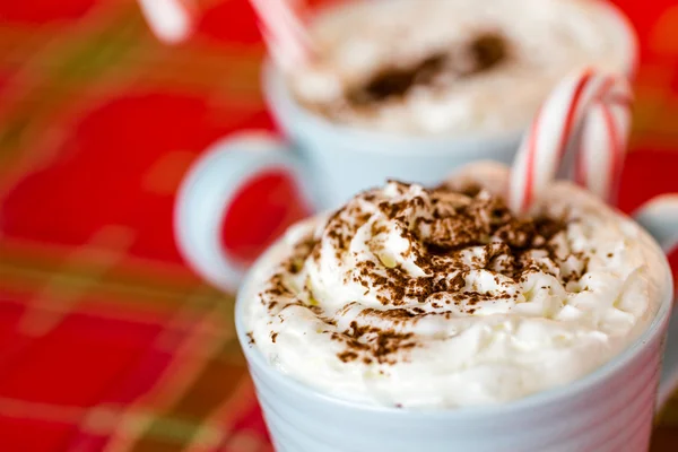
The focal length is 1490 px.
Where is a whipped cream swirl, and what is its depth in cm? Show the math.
Pixel: (451, 293)
Opposite edges: (244, 310), (665, 276)
Size in pixels = √((665 − 244)² + (310 − 276)²) = 422 px
Physical size ≈ 7.9 cm
Depth = focal length × physical size / size in pixels = 1490 × 7.9 / 422 = 27.9 cm
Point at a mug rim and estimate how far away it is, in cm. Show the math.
Pixel: (459, 410)
Opposite edges: (249, 366), (662, 329)
Size in pixels = √((662 − 249)² + (366 − 329)²) = 415 px
Physical size ≈ 7.3 cm
Depth = focal length × physical size / size in pixels = 1490 × 7.3 / 415 = 26.2 cm
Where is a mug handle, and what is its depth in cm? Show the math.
Pixel: (219, 196)
Opposite edges: (190, 266), (260, 131)
Size in pixels = √((260 − 190)² + (266 − 131)²) = 152 px
Physical size ≈ 3.8 cm
Depth = focal length × physical size / size in pixels = 1490 × 3.8 / 152 = 37.2 cm
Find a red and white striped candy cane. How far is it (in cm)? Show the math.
Pixel: (564, 124)
Opposite edges: (513, 209), (625, 78)
Size in pixels = √((625 − 513)² + (209 − 78)²) = 172 px
Physical size ≈ 3.7 cm
Depth = focal length × physical size / size in pixels = 1490 × 3.7 / 172 = 32.1 cm
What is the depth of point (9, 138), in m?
0.509
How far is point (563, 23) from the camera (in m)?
0.420
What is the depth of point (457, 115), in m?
0.373
